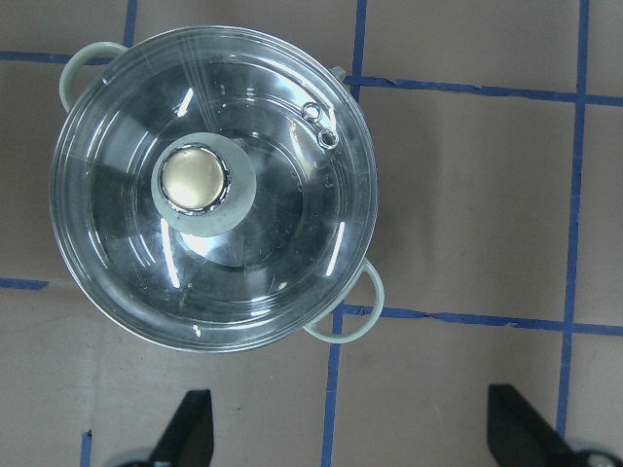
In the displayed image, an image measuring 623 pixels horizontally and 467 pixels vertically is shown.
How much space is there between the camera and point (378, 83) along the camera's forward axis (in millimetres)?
474

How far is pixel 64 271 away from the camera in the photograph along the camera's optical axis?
47.0 centimetres

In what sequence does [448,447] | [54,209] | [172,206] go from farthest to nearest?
[448,447], [54,209], [172,206]

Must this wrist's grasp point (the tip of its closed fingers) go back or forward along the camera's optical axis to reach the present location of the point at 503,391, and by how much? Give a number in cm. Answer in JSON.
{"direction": "back", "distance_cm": 2.2}

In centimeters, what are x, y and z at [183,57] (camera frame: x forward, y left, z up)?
(34.7, 10.0, 13.5)

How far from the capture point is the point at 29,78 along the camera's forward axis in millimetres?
475

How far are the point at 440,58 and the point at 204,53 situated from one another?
256mm

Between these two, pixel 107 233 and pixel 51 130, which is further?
pixel 51 130

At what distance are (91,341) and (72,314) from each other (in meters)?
0.03

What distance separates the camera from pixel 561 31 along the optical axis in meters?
0.48

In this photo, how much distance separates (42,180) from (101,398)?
9.27 inches

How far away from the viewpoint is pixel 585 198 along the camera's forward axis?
1.544ft

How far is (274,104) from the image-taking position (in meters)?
0.38

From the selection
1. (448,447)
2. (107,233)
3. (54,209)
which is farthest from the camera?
(448,447)

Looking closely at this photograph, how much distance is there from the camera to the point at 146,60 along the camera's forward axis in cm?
34.1

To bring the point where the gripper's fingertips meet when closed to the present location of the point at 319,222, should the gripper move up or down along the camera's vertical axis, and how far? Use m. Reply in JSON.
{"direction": "up", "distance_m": 0.067}

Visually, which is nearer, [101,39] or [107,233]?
[107,233]

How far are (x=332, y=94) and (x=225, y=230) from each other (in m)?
0.13

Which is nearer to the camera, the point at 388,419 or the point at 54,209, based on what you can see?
the point at 54,209

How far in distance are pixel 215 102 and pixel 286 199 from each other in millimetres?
104

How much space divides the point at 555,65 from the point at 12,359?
64.6cm

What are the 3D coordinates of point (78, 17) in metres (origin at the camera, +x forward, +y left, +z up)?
(0.477, 0.249, 0.228)

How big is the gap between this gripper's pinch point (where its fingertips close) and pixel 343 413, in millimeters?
332

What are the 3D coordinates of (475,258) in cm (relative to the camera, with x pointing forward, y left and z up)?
(46.9, -16.8, -2.6)

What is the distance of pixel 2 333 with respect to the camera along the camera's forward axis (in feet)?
1.54

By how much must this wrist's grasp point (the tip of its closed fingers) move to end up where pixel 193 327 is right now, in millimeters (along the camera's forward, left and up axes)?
(183, 103, -14)

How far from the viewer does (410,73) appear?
1.557 feet
